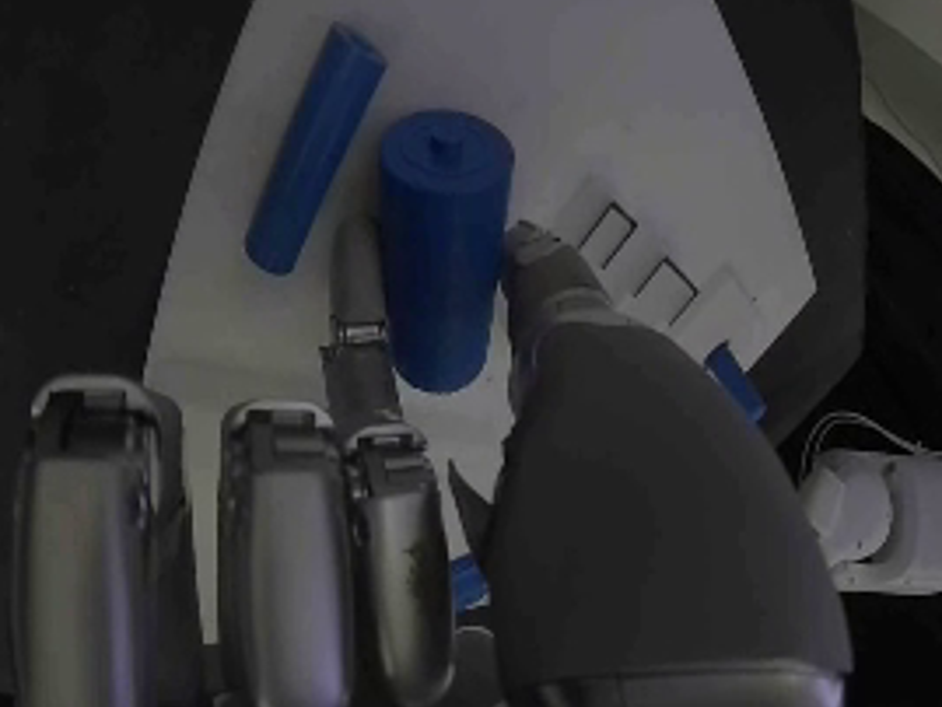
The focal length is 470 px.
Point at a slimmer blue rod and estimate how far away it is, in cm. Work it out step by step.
Pixel: (309, 152)
Edge pixels: (259, 265), (363, 35)
Size in the image = sqrt((363 - 259)**2 + (265 - 35)**2) = 252 px
Real size ~ 5.2 cm
Distance from the camera = focal length * real size / size in the image = 470 * 5.2 / 252 = 9.7 cm
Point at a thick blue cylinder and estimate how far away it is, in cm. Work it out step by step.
Pixel: (439, 243)
Edge pixels: (381, 248), (504, 255)
Size in the image = sqrt((504 - 381)**2 + (255 - 248)**2) = 123 px
Real size ~ 3.1 cm
Distance from the camera = focal length * real size / size in the image = 470 * 3.1 / 123 = 11.8 cm
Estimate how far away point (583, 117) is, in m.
0.140
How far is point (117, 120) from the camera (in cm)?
8.8
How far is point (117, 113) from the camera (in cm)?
8.7
